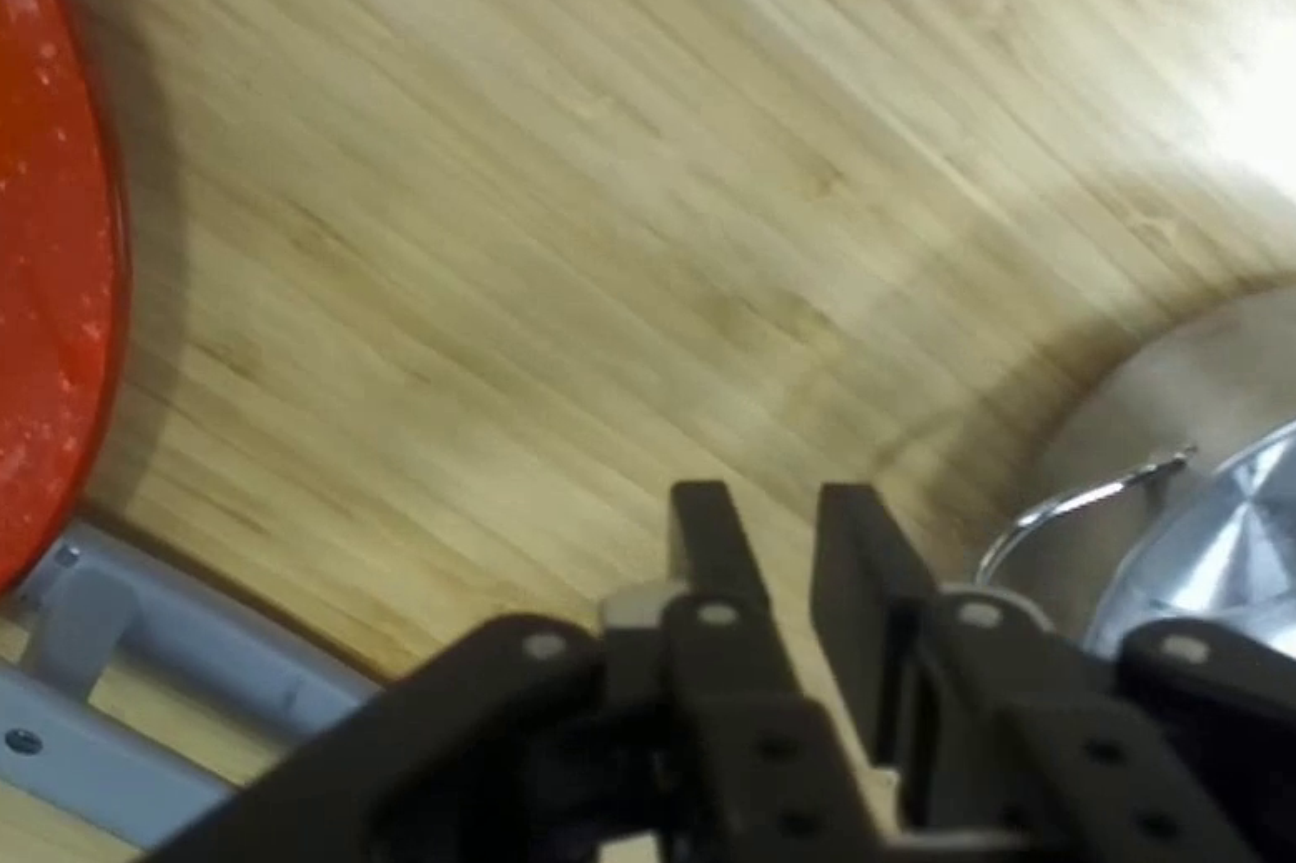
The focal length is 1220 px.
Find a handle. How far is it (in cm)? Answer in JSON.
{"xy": [1167, 464], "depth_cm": 22.6}
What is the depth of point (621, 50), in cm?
22.8
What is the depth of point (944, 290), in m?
0.253
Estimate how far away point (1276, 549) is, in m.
0.278
